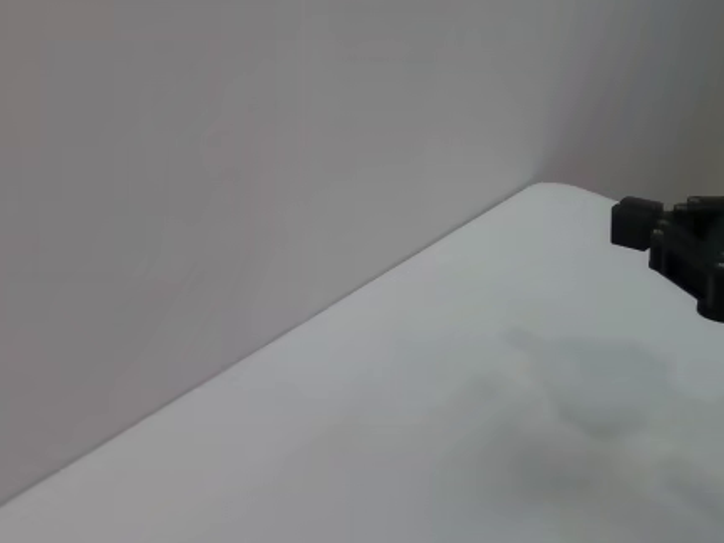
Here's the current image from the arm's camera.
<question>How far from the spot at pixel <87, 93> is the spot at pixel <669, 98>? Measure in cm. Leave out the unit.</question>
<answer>61.1</answer>
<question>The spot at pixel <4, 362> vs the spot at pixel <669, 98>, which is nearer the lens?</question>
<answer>spot at pixel <4, 362></answer>
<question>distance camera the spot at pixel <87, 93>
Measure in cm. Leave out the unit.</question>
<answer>36.4</answer>
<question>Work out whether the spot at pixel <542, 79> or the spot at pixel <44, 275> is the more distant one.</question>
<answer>spot at pixel <542, 79></answer>
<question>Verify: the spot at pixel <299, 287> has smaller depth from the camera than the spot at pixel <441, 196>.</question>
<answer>Yes</answer>
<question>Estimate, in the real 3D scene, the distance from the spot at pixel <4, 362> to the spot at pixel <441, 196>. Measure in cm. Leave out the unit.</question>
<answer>29.7</answer>
